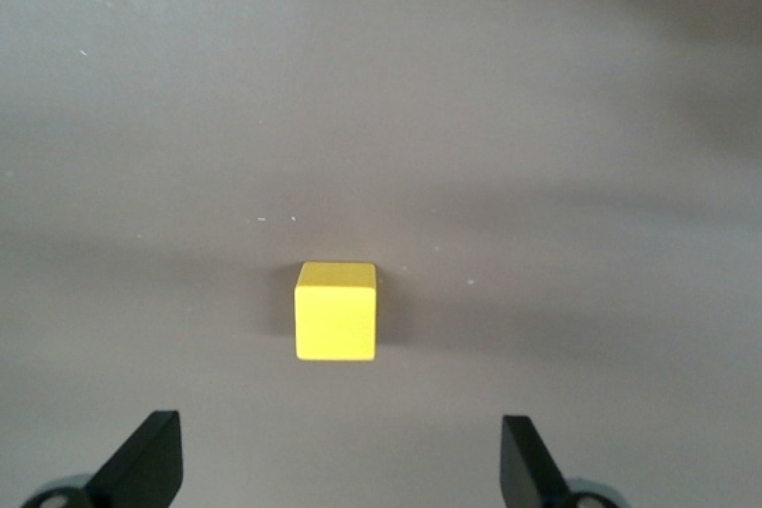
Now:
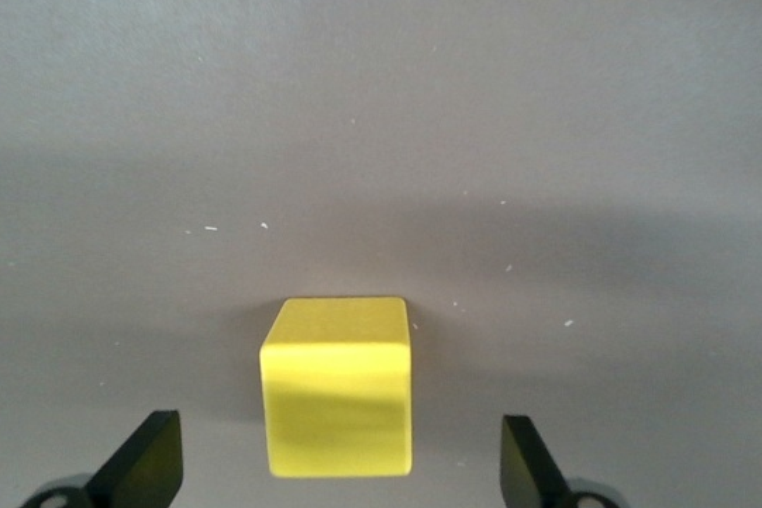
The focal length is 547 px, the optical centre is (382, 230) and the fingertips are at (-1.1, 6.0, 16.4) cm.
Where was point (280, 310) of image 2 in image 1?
[302, 268]
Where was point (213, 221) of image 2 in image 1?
[251, 204]
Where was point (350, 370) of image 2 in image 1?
[343, 301]
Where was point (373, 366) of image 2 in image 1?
[356, 300]
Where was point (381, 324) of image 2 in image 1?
[360, 277]
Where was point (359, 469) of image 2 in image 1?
[346, 356]
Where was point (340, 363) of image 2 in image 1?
[338, 297]
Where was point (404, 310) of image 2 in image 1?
[374, 271]
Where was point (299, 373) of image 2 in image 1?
[316, 302]
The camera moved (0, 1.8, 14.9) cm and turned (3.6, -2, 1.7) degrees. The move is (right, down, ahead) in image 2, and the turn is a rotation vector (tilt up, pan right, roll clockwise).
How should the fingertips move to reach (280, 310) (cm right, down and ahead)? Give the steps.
Same point in image 1: (302, 268)
Lens distortion: small
Corrected for the turn = (302, 268) rotated by (-3.6, 2, -1.7) degrees = (323, 305)
Disparity in x = 323 − 280 = 43 px
Pixels from centre = 323 − 382 = -59 px
Depth = (focal length × move right − pixels from centre × move ahead) / disparity = (547 × 0 − (-59) × 14.9) / 43 = (0 − (-879.1)) / 43 = 879.1 / 43 = 20.4 cm
Right of the camera = (x − centre x) × depth / focal length = (280 − 382) × 20.4 / 547 = -3.8 cm
Down from the camera = (y − centre y) × depth / focal length = (310 − 230) × 20.4 / 547 = 3.0 cm
From the fingertips = (right, down, depth) − fingertips = (-3.8, 3.0, 20.4) − (-1.1, 6.0, 16.4) = (-2.7, -3.0, 4.0) cm
Between the fingers? no
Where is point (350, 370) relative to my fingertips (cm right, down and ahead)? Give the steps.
Same point in image 1: (343, 301)
Lens distortion: small
Corrected for the turn = (343, 301) rotated by (-3.6, 2, -1.7) degrees = (365, 337)
Disparity in y = 337 − 370 = -33 px
Pixels from centre = 337 − 230 = 107 px
Depth = (focal length × move down − pixels from centre × move ahead) / disparity = (547 × 1.8 − 107 × 14.9) / (-33) = (984.6 − 1594.3) / (-33) = -609.7 / (-33) = 18.5 cm
Right of the camera = (x − centre x) × depth / focal length = (350 − 382) × 18.5 / 547 = -1.1 cm
Down from the camera = (y − centre y) × depth / focal length = (370 − 230) × 18.5 / 547 = 4.7 cm
From the fingertips = (right, down, depth) − fingertips = (-1.1, 4.7, 18.5) − (-1.1, 6.0, 16.4) = (0.0, -1.3, 2.1) cm
Between the fingers? no
